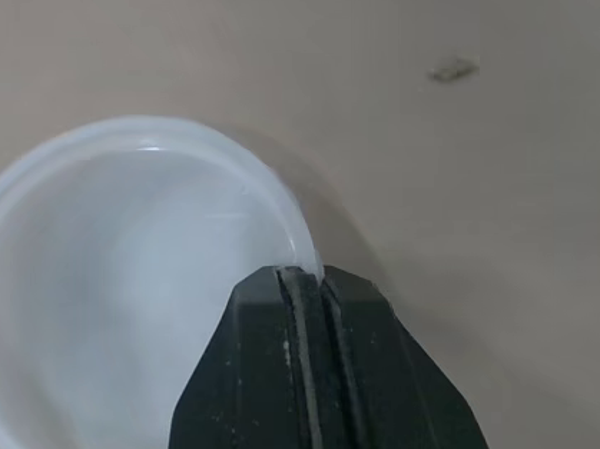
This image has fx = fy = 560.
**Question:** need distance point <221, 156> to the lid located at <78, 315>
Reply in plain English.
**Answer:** The real-world distance between point <221, 156> and the lid located at <78, 315> is approximately 1.7 inches.

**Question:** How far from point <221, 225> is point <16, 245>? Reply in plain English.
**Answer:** The distance separating point <16, 245> and point <221, 225> is roughly 1.5 inches.

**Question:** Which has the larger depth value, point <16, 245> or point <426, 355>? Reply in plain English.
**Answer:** Of the pair point <16, 245> and point <426, 355>, the one farther out is point <16, 245>.

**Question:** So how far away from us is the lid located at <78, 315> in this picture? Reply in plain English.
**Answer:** The lid located at <78, 315> sits 4.2 inches from the camera.

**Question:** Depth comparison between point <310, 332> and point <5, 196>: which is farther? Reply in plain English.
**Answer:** Of point <310, 332> and point <5, 196>, the camera is farther from point <5, 196>.

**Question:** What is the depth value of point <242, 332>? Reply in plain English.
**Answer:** Point <242, 332> sits 2.7 inches from the camera.

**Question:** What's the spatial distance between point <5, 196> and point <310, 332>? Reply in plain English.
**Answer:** Straight-line distance, point <5, 196> to point <310, 332>: 2.6 inches.

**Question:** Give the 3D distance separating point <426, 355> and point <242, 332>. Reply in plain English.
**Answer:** From point <426, 355> to point <242, 332> it is 0.9 inches.

